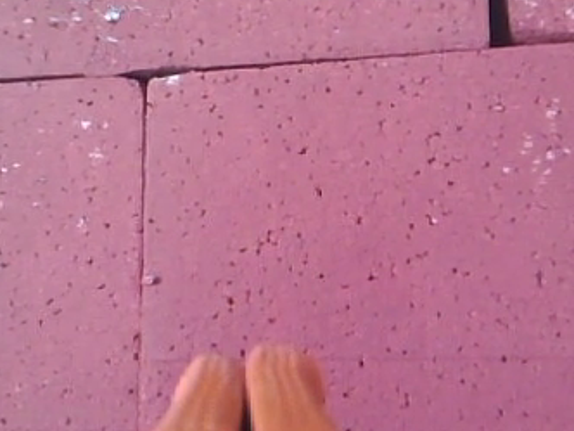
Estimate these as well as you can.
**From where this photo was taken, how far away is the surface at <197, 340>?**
261 mm

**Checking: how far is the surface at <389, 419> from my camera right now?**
247 mm

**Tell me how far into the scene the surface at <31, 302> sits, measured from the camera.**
273 mm

